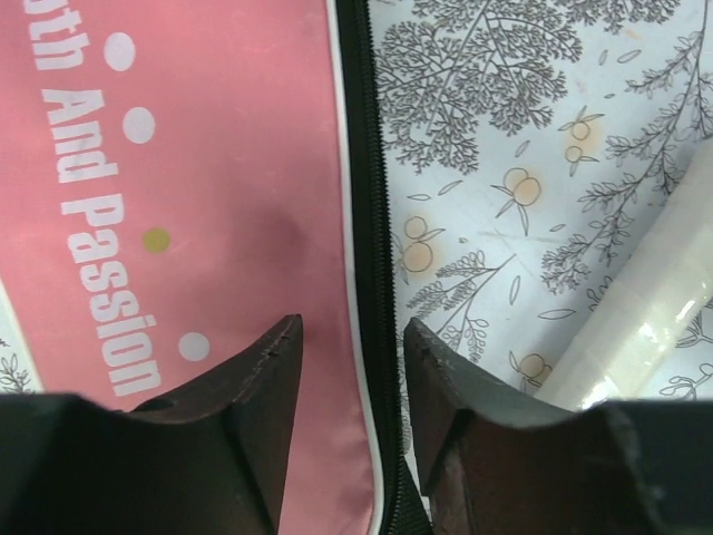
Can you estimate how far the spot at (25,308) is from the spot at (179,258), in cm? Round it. 6 centimeters
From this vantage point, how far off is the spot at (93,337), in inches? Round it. 6 inches
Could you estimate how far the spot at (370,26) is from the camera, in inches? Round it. 6 inches
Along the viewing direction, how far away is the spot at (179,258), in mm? 147 millimeters
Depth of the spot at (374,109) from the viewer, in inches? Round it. 6 inches
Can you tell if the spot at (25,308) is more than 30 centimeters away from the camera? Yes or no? no
